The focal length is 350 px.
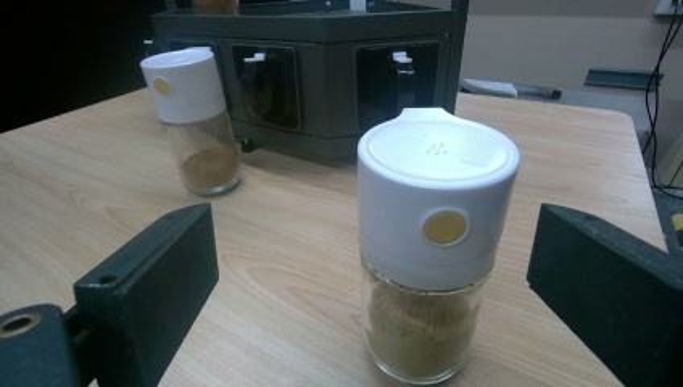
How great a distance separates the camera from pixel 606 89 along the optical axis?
1.402 metres

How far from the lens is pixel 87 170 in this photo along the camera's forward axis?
425 mm

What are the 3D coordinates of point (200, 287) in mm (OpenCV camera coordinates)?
(-33, 22, 83)

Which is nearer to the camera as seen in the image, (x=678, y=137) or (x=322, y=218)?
(x=322, y=218)

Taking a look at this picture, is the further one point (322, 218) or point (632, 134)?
point (632, 134)

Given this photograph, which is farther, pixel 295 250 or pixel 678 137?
pixel 678 137

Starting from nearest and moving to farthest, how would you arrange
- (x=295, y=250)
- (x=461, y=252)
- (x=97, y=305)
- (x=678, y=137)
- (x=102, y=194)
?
(x=97, y=305) → (x=461, y=252) → (x=295, y=250) → (x=102, y=194) → (x=678, y=137)

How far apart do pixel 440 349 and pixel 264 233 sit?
0.618ft

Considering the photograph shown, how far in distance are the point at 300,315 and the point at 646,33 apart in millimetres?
1658

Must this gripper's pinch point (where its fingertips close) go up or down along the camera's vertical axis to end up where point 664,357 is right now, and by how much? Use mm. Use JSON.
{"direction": "down", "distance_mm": 24}

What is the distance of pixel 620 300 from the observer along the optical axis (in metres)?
0.070

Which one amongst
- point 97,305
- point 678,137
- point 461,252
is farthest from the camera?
point 678,137

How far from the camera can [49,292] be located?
0.263 m

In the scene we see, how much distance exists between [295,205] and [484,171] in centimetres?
24.5

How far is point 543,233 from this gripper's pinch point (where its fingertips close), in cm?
4.9

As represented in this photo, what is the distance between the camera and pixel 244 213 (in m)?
0.339

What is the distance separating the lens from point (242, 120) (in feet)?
1.443

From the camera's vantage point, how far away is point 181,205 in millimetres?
354

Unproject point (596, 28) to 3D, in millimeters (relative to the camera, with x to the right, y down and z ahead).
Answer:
(973, -629, 1323)

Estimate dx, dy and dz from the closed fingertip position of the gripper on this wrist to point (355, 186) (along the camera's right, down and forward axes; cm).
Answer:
(0.6, -1.4, 25.9)

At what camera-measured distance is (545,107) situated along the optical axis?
0.538 metres

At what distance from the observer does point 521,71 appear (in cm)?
154.3

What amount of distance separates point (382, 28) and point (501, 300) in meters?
0.253

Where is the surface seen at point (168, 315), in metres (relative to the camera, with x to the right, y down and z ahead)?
(-0.035, 0.024, 0.070)

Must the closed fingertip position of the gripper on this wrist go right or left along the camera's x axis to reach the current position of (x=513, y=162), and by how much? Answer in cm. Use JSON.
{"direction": "right", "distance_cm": 5.3}

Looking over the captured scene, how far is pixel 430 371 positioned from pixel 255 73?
30.4cm

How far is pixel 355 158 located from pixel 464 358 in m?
0.275
